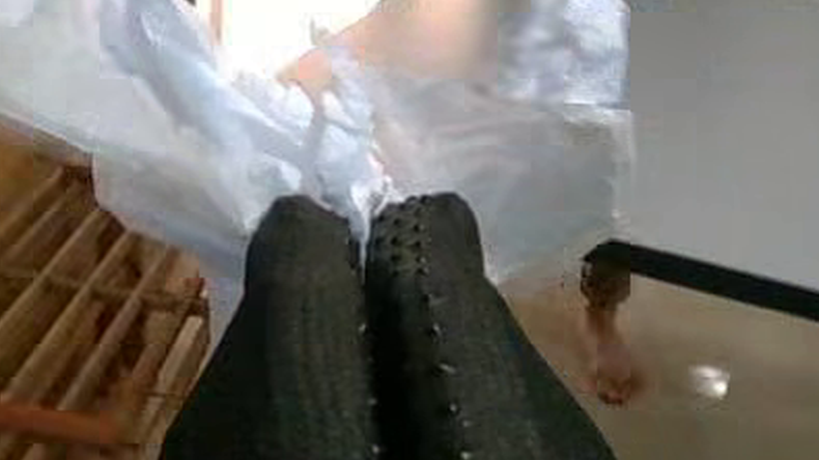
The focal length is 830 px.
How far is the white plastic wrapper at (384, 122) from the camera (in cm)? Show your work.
True size ≈ 8.7 cm
Endpoints: (6, 119), (626, 125)
Size in pixels = √((626 − 6)² + (125 − 119)²) = 620 px
Depth = focal length × true size ÷ size in pixels = 830 × 8.7 ÷ 620 = 11.6 cm
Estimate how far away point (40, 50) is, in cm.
10.9
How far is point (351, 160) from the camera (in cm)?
11.2
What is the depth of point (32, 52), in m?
0.108
